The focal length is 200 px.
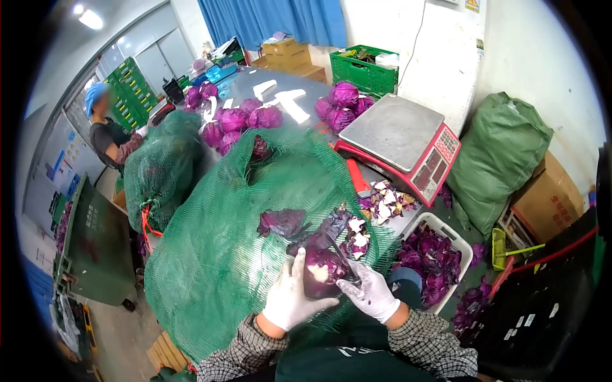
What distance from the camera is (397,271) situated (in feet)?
2.023

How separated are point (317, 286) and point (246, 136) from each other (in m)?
0.448

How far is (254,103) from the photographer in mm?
726

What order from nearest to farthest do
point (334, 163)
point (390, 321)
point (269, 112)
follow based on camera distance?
point (390, 321) → point (334, 163) → point (269, 112)

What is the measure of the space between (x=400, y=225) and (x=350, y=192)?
0.155 m

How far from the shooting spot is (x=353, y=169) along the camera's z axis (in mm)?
557

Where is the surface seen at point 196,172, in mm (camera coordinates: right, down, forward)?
(-495, -83, 716)

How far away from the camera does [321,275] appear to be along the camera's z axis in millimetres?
323

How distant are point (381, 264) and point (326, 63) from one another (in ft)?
7.277

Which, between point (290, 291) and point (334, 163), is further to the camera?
point (334, 163)

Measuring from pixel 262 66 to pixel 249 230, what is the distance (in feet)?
9.020

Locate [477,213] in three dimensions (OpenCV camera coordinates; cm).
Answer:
(117.0, 15.0, 101.9)

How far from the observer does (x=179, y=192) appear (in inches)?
22.83

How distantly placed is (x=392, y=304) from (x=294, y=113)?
0.773 meters

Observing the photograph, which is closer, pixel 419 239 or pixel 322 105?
pixel 322 105

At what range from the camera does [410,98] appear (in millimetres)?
1007

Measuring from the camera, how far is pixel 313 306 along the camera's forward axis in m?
0.298

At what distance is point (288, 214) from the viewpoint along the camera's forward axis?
0.527 m

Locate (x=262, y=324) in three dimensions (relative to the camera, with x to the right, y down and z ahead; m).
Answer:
(-0.085, 0.221, 0.264)

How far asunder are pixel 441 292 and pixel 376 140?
2.785 feet

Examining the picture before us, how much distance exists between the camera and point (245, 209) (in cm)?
52.5

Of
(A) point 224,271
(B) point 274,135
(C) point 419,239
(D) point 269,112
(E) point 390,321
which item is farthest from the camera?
(C) point 419,239

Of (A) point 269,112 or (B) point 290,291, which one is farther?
(A) point 269,112
